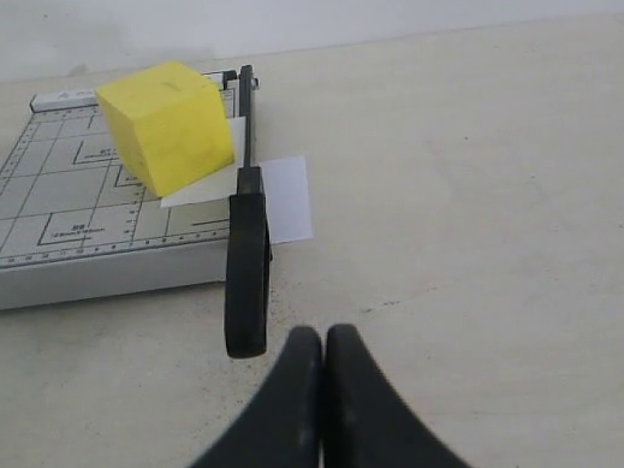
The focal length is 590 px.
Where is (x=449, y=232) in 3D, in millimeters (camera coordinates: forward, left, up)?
(398, -93, 1)

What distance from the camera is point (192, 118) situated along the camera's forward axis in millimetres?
383

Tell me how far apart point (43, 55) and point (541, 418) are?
23.87 inches

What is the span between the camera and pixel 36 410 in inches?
12.77

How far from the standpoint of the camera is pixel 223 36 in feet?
2.116

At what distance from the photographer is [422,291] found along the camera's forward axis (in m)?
0.360

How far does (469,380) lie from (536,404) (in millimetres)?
33

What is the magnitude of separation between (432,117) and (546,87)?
0.379 ft

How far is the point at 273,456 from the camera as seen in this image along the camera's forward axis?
0.242ft

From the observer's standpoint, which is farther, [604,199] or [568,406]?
[604,199]

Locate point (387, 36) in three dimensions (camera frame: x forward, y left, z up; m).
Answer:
(0.656, -0.085, 0.221)

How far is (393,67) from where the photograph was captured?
23.75 inches

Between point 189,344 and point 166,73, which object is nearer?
point 189,344

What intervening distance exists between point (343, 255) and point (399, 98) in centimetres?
22.3

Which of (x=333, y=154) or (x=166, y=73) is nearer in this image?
(x=166, y=73)

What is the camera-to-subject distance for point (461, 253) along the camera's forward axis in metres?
0.382

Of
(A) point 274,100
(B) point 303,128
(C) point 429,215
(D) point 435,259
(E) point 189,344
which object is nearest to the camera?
(E) point 189,344

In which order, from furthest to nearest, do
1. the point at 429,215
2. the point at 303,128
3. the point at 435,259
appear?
1. the point at 303,128
2. the point at 429,215
3. the point at 435,259

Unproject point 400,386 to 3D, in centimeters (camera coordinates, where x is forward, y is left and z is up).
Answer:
(31.1, -4.6, -7.9)

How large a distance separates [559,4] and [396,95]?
246mm

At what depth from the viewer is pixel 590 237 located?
38.1cm

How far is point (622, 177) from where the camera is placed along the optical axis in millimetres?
425

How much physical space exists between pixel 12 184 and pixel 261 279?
0.788ft
